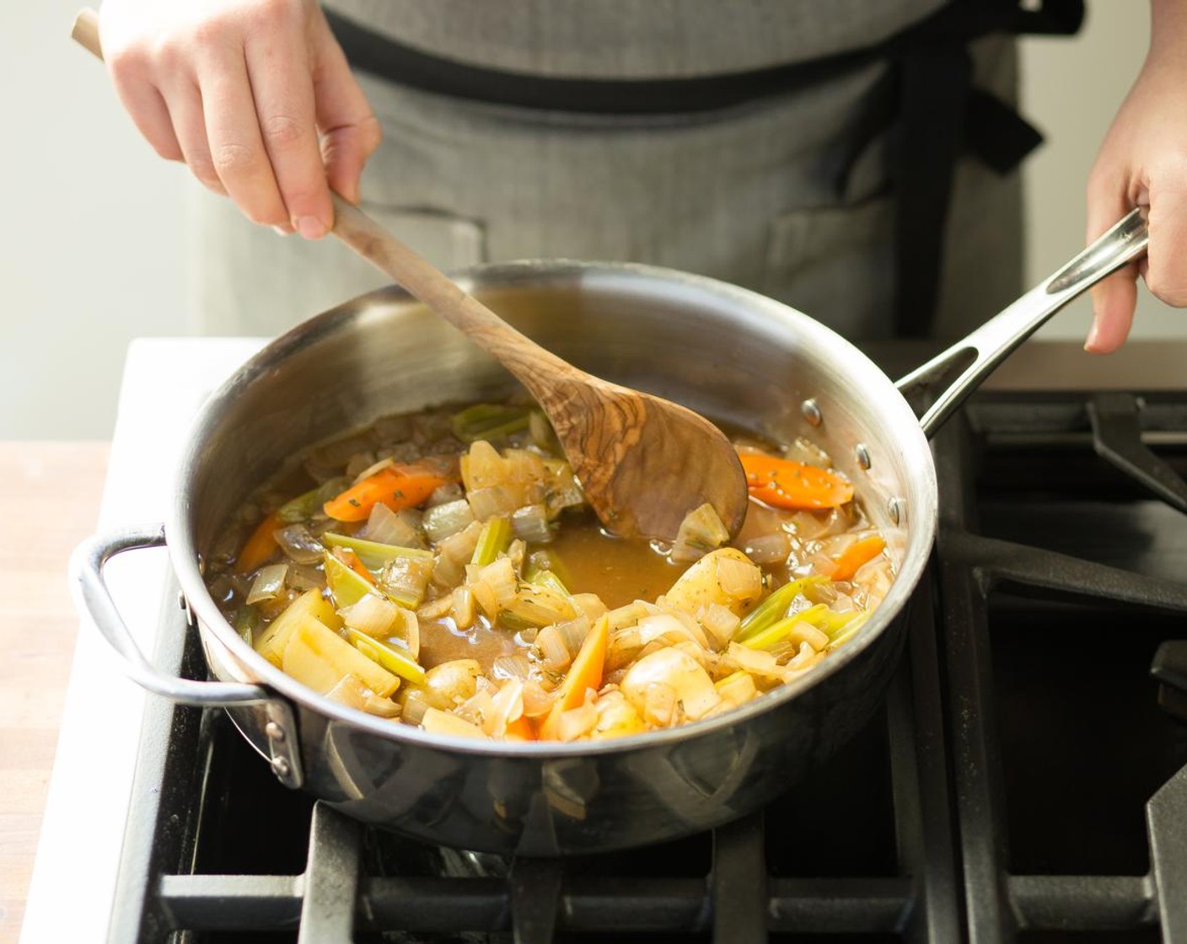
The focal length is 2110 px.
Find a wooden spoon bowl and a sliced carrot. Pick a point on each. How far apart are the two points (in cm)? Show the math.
Wooden spoon bowl: at (584, 409), depth ≈ 79.6 cm
Sliced carrot: at (384, 491), depth ≈ 81.9 cm
Gap in the image plane ≈ 8.4 cm
Depth gap = 81.9 - 79.6 = 2.3 cm
Straight-line distance = √(gap in the image plane² + depth gap²) = √(8.4² + 2.3²) = 8.7 cm
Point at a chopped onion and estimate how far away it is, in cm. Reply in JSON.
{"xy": [671, 678], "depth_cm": 69.6}
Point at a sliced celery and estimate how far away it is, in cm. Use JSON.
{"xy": [373, 549], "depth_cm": 79.5}
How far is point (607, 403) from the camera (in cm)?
78.9
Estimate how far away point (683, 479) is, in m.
0.81
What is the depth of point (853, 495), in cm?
82.0
